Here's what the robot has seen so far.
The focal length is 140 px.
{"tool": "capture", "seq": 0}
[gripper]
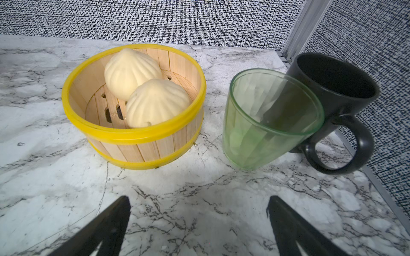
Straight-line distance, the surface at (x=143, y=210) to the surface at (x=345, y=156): 28 cm.
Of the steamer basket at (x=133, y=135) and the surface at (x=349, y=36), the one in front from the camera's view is the steamer basket at (x=133, y=135).
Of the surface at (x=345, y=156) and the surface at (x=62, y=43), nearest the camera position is the surface at (x=345, y=156).
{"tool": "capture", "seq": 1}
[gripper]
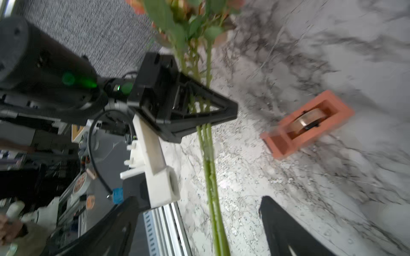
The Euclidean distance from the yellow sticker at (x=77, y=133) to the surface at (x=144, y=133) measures 86 cm.
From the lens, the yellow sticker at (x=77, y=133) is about 77 cm away.
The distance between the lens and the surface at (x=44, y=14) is 47 cm.
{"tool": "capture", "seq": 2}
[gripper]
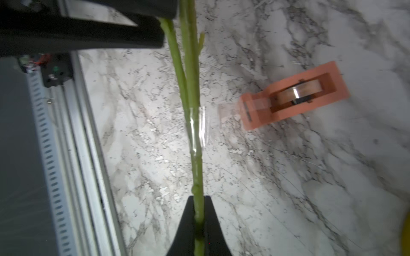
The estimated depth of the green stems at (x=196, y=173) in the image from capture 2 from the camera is 9 cm.
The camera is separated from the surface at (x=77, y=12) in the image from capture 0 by 33 cm.
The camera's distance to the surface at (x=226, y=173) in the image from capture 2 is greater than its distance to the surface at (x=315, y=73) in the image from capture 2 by 7 cm.
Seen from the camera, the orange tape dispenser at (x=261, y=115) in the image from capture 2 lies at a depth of 18 cm.
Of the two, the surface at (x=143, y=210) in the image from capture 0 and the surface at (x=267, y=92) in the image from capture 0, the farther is the surface at (x=267, y=92) in the image from capture 0.
